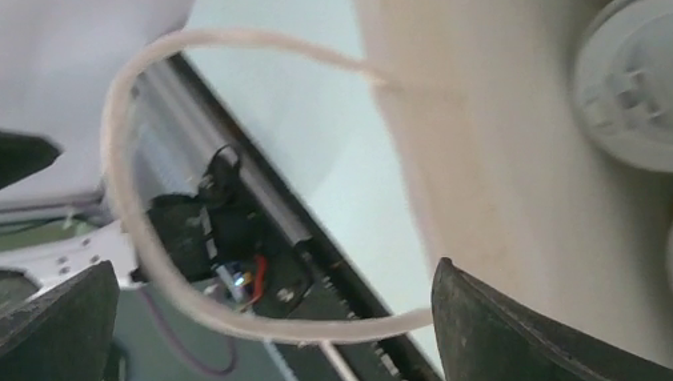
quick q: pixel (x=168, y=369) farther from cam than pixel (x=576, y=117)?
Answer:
Yes
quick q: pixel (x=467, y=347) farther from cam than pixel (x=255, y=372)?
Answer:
No
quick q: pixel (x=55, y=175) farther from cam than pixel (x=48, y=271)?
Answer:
Yes
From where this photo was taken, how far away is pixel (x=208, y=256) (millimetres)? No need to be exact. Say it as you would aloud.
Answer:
Five hundred sixty-one millimetres
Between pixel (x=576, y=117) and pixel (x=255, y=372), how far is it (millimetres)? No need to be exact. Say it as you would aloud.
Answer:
Four hundred ninety millimetres
